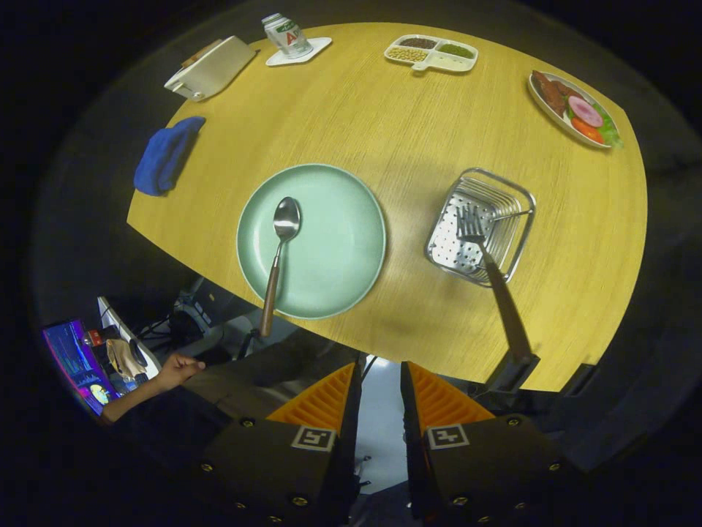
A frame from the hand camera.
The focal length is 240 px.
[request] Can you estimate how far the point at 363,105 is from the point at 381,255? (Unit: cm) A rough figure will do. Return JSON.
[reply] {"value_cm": 26}
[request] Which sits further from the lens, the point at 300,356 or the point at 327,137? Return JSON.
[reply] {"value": "point at 300,356"}
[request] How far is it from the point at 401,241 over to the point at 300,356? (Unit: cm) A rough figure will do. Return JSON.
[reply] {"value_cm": 46}
